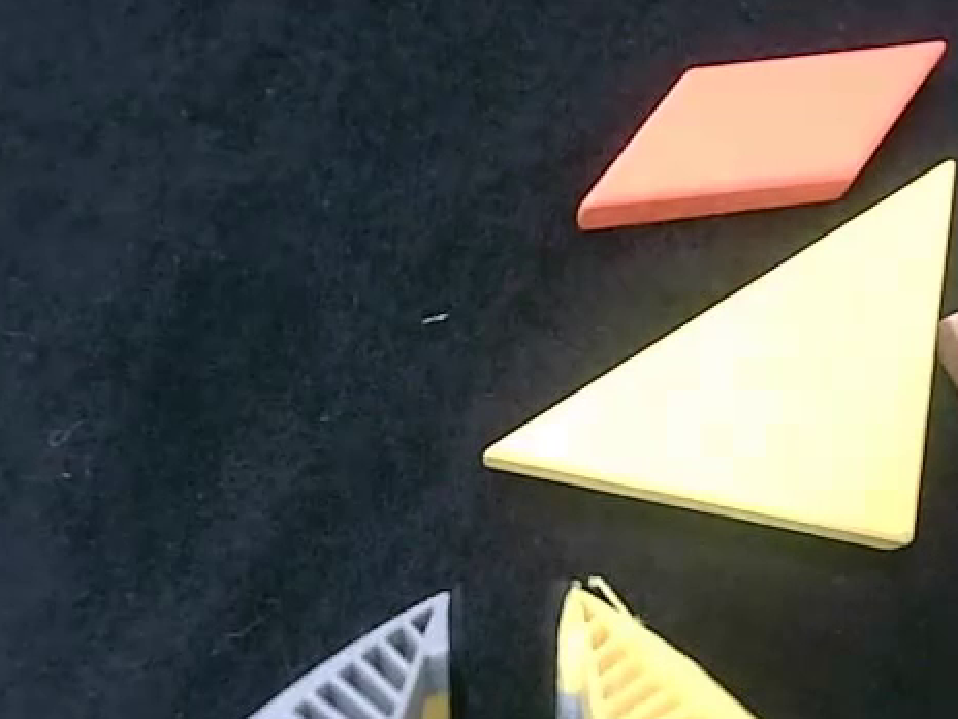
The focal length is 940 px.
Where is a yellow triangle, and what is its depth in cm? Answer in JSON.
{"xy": [785, 399], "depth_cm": 14.6}
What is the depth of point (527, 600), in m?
0.144
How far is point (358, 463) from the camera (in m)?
0.147
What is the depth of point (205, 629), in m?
0.139
